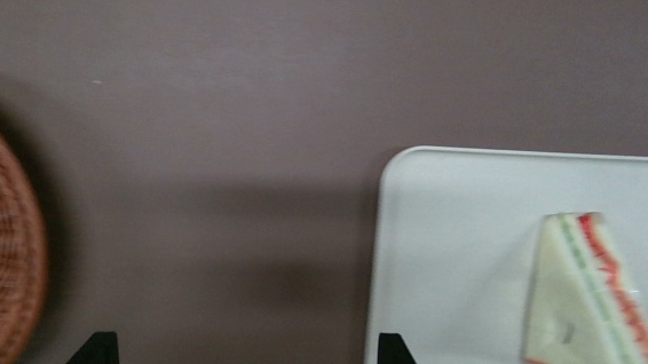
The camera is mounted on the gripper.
In which lateral direction, left or right, does the tray located at (441, 261) sit relative to the gripper?

right

